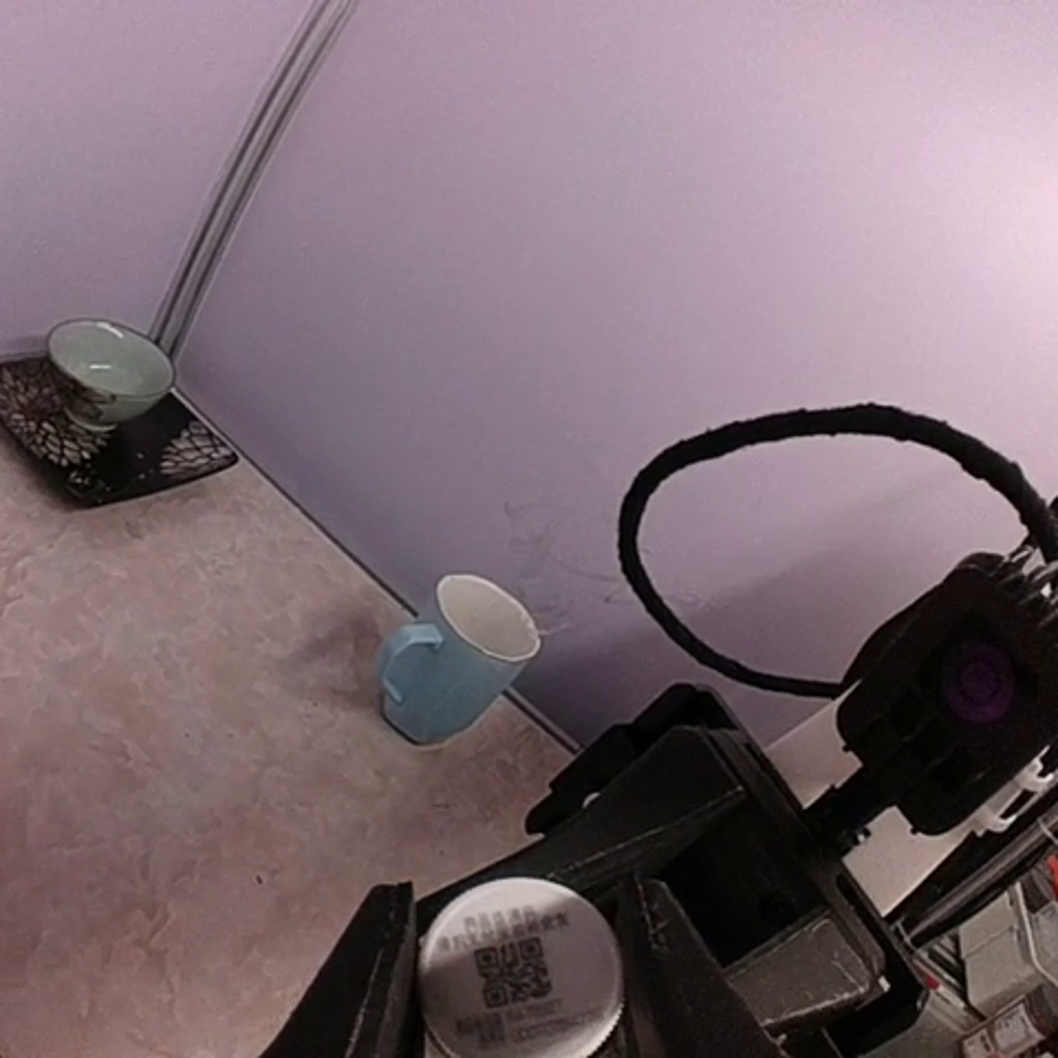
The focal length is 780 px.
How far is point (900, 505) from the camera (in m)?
0.58
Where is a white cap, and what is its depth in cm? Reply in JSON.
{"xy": [521, 964], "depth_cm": 8.2}
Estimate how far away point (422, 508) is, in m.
0.76
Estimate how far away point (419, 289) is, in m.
0.71
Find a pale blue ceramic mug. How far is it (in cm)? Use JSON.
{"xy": [444, 666], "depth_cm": 50.9}
